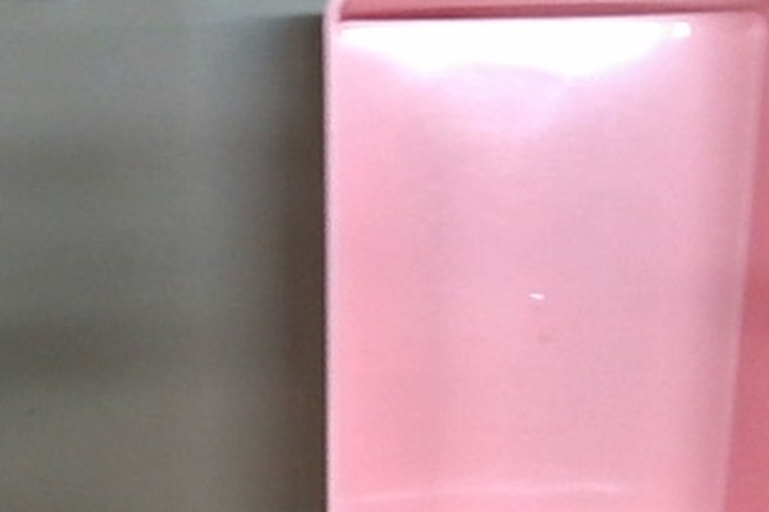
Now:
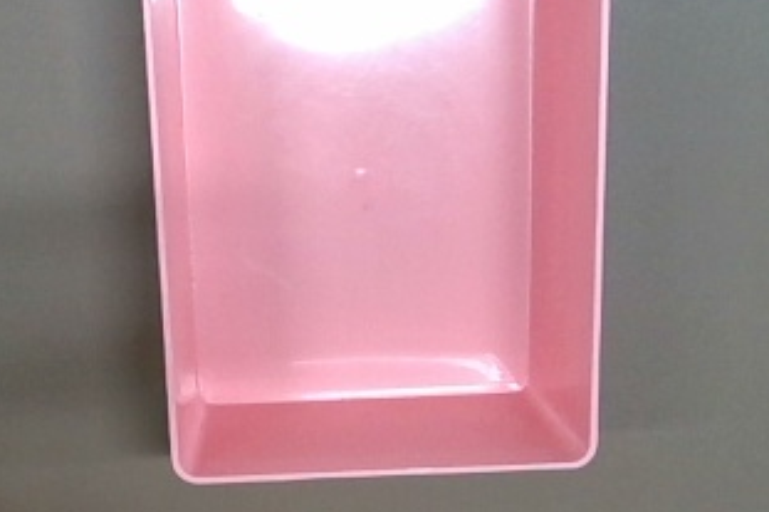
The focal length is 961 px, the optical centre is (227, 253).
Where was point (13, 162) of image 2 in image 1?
[123, 274]
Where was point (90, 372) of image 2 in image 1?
out of view
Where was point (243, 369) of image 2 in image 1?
out of view
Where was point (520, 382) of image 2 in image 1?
out of view
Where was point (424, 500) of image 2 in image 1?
out of view
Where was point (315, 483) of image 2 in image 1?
out of view
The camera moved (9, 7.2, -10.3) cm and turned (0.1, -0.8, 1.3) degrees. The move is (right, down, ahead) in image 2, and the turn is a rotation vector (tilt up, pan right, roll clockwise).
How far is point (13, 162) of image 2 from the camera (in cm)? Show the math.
Match in image 1: (123, 274)
Lens distortion: small
With the camera's turn undone = (123, 274) rotated by (-0.1, 0.8, -1.3) degrees = (137, 278)
Disparity in x = 137 - 13 = 124 px
Pixels from centre = 137 - 227 = -90 px
Depth = (focal length · move right - pixels from centre · move ahead) / disparity = (961 · 9 - (-90) · (-10.3)) / 124 = (8649 - 927) / 124 = 7722 / 124 = 62.3 cm
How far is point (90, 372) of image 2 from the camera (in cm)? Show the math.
Match in image 1: out of view, so can't triangulate
Depth ≈ 64.2 cm
